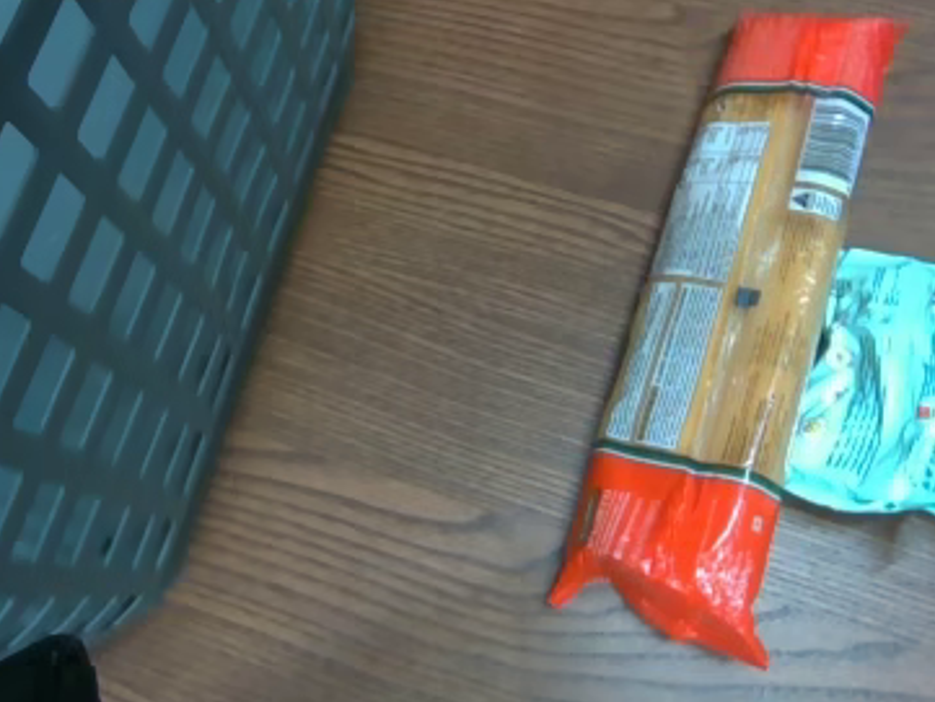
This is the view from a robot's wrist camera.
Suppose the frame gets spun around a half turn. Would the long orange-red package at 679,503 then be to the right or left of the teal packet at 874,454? right
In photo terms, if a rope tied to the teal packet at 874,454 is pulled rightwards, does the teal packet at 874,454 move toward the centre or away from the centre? away from the centre
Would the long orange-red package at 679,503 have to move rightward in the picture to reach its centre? no
